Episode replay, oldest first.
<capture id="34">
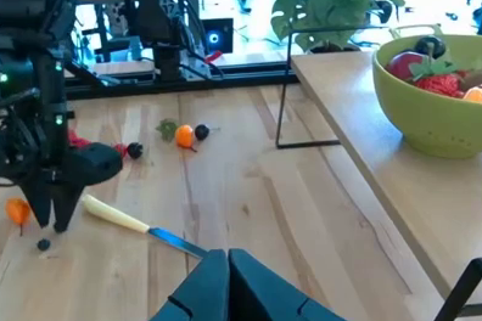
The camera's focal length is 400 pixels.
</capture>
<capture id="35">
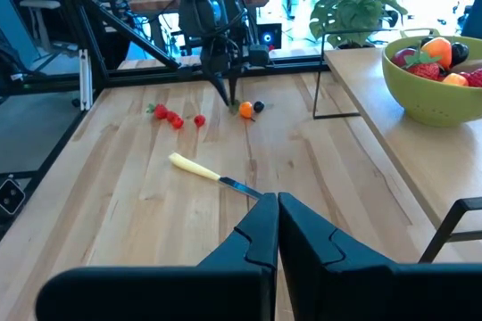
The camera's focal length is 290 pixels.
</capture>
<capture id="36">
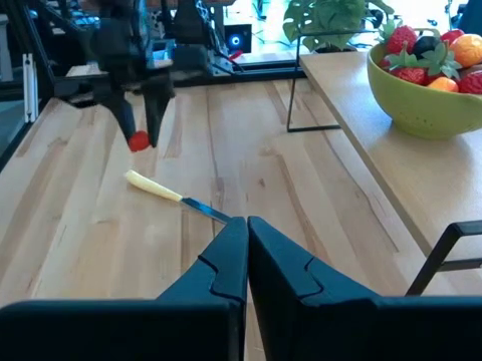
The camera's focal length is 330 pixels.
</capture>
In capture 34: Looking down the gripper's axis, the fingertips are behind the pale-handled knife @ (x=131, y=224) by 14 inches.
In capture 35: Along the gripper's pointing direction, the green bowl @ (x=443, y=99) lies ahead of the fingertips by 8 inches.
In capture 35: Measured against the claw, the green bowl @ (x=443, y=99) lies right.
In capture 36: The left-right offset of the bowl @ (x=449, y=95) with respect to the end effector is 7 inches right.
